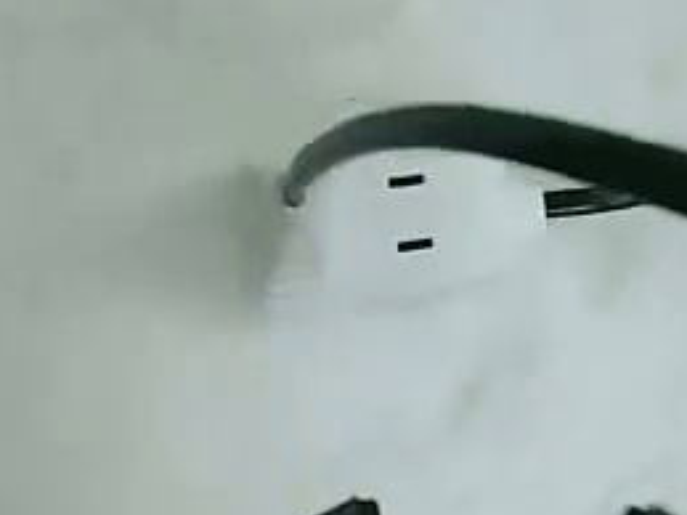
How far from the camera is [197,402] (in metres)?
0.234

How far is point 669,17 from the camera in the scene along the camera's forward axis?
0.782 ft

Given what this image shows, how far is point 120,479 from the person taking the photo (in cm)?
23.3

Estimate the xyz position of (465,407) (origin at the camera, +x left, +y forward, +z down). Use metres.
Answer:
(-0.024, 0.230, 0.029)

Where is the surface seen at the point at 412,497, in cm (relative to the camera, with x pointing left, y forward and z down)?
(-1.3, 22.9, 4.6)

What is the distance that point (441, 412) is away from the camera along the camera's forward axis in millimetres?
231

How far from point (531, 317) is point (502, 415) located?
0.066 ft

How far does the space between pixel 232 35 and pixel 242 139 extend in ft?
0.066

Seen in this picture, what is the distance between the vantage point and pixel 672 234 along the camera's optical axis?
233mm

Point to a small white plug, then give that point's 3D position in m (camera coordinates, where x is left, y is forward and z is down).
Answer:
(399,221), at (-0.011, 0.236, -0.007)

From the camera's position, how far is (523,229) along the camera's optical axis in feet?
0.769

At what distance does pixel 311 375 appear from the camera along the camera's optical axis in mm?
233

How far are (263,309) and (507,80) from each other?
0.215 feet

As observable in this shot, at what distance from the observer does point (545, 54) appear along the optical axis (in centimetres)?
23.9

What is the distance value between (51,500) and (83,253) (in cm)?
4.8
